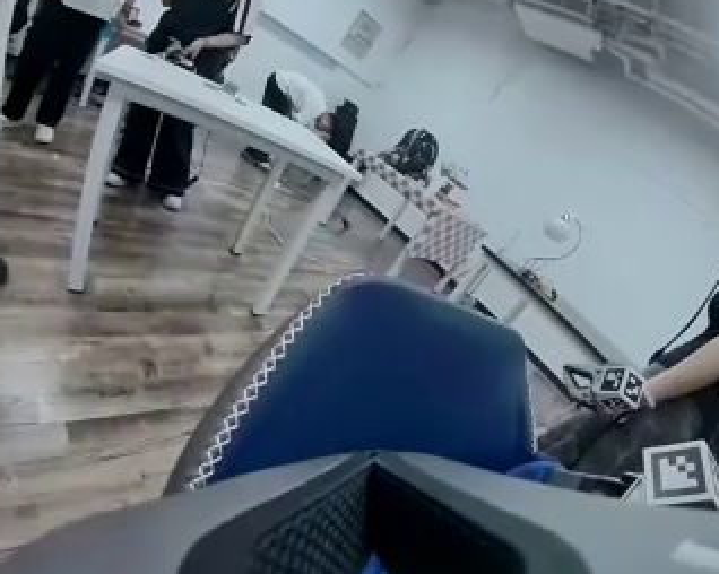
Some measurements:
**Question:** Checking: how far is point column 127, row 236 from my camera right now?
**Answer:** about 1.40 m

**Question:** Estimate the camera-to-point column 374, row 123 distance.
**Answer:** about 4.48 m

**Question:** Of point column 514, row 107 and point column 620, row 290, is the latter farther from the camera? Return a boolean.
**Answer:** false

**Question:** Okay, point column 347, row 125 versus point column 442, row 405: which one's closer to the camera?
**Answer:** point column 442, row 405

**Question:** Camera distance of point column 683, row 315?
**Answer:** about 2.33 m

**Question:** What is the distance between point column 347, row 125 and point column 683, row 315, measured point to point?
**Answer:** about 4.39 m

